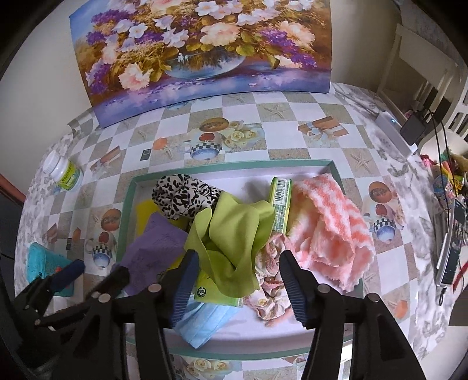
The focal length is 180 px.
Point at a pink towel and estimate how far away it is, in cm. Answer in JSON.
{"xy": [329, 235], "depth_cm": 15.2}
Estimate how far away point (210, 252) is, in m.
0.147
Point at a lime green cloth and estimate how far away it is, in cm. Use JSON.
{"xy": [226, 238], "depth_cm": 15.4}
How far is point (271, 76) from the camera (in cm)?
30.6
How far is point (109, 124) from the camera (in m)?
0.350
